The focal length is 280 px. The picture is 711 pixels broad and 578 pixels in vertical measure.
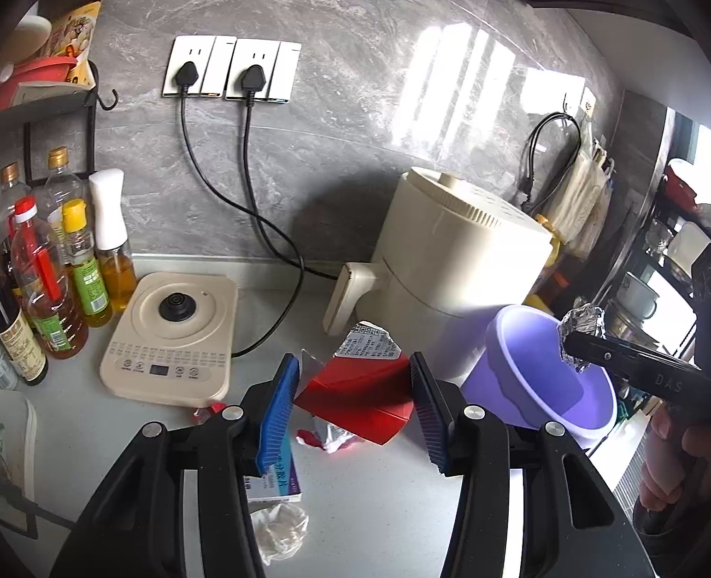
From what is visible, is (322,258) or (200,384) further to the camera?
(322,258)

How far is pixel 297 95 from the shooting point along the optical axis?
0.312 meters

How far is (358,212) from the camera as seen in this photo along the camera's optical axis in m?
0.455

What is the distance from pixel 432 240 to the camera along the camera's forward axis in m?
0.290

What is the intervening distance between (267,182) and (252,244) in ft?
0.345

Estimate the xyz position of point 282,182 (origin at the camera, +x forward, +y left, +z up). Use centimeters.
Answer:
(38.5, 10.7, 15.5)

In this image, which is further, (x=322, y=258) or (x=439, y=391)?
(x=322, y=258)

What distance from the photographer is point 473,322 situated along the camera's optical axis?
315 mm

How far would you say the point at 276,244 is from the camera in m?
0.444

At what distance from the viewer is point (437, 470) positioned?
0.917 feet

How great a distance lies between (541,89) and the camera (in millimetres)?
375

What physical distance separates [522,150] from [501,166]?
7.1 centimetres

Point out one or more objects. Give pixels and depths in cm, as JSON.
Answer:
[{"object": "red-and-white wrapper", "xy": [325, 433], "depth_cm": 25.5}, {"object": "cream air fryer", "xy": [458, 251], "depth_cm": 27.3}, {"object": "small blue-and-white box", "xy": [279, 484], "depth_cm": 21.2}, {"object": "table", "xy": [379, 500], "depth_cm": 23.9}, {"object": "red carton", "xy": [365, 399], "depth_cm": 11.1}]

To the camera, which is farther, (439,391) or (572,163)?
(572,163)

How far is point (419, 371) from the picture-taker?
10.6cm

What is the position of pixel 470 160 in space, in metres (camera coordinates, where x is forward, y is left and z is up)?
(0.448, -0.209, 0.232)

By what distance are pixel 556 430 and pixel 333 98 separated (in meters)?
0.415

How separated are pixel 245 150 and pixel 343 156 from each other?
0.472 ft
